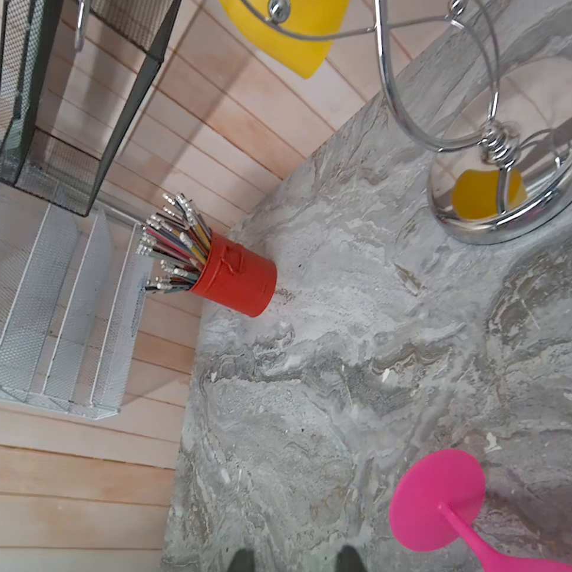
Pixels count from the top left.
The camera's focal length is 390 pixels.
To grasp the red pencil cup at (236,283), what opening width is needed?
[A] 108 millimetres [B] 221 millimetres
A

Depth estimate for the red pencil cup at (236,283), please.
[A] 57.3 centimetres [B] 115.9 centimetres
A

